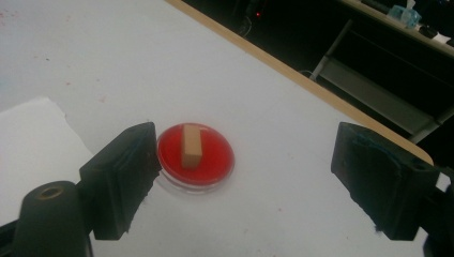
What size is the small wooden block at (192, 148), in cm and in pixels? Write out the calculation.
Physical size ≈ 4.1 cm
Edge pixels: (192, 124), (192, 168)
Size in pixels = 168 - 124 = 44 px
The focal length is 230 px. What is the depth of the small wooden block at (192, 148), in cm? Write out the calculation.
Distance = focal length × physical size / size in pixels = 230 × 4.1 / 44 = 21.4 cm
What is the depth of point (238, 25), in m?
1.834
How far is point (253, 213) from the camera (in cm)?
21.9
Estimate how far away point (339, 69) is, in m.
1.554
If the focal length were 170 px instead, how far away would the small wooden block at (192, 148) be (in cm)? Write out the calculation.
Distance = focal length × physical size / size in pixels = 170 × 4.1 / 44 = 15.8 cm
